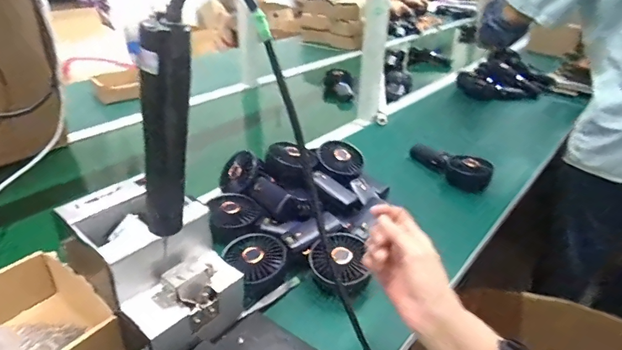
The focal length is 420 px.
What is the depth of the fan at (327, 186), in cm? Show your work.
Edges: (264, 167), (363, 167)
Real size ≈ 16.9 cm
Apparent size = 363 - 264 = 99 px
Distance from the camera = focal length * real size / apparent size = 420 * 16.9 / 99 = 71.7 cm
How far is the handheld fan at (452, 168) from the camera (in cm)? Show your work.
Edges: (409, 154), (493, 174)
Real size ≈ 16.9 cm
Apparent size = sqrt((493 - 409)^2 + (174 - 154)^2) = 86 px
Distance from the camera = focal length * real size / apparent size = 420 * 16.9 / 86 = 82.5 cm
